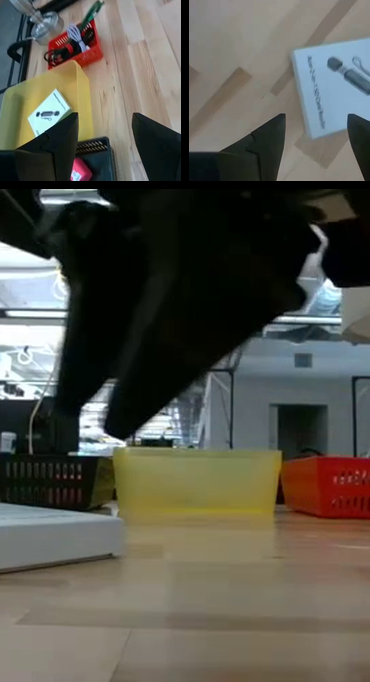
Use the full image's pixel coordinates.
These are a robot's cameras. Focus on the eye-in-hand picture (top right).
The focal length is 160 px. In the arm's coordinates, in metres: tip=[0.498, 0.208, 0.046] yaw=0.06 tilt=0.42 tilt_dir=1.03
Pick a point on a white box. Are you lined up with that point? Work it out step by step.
White box: pixel (351, 82)
Going straight down, the gripper lands at: (301, 110)
Offset right in the picture ≈ 0.048 m
Offset up in the picture ≈ 0.025 m
Picture right, in the arm's axes = (cos(yaw), sin(yaw)) = (cos(0.06), sin(0.06)) = (0.998, 0.060)
Picture up, in the arm's axes = (-sin(yaw), cos(yaw)) = (-0.060, 0.998)
Move = offset right * picture right + offset up * picture up = 0.048 * (0.998, 0.060) + 0.025 * (-0.060, 0.998) = (0.046, 0.028) m
Target = tip + move = (0.498, 0.208) + (0.046, 0.028) = (0.544, 0.236) m
Length of the move = sqrt(0.046^2 + 0.028^2) = 0.054 m
Lined up (within 0.02 m)? 0.054 >= 0.02, so no
